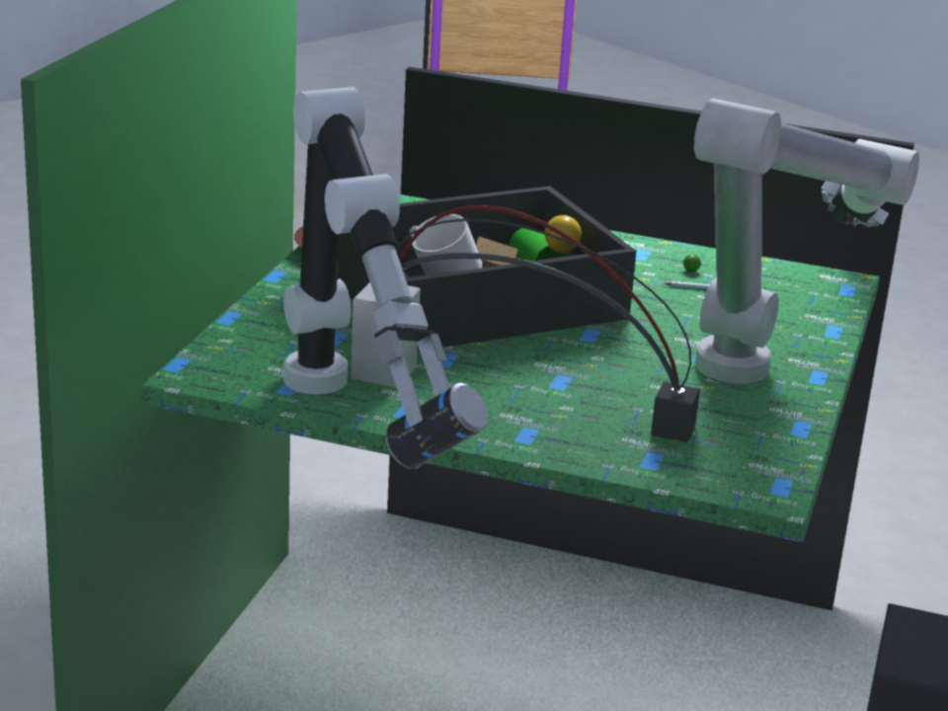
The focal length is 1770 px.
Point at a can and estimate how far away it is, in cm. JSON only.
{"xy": [437, 427], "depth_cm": 217.6}
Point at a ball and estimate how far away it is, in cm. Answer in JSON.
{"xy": [691, 263], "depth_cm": 303.8}
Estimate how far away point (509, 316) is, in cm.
276.1
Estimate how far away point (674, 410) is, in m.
2.48
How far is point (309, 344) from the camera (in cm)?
254.7
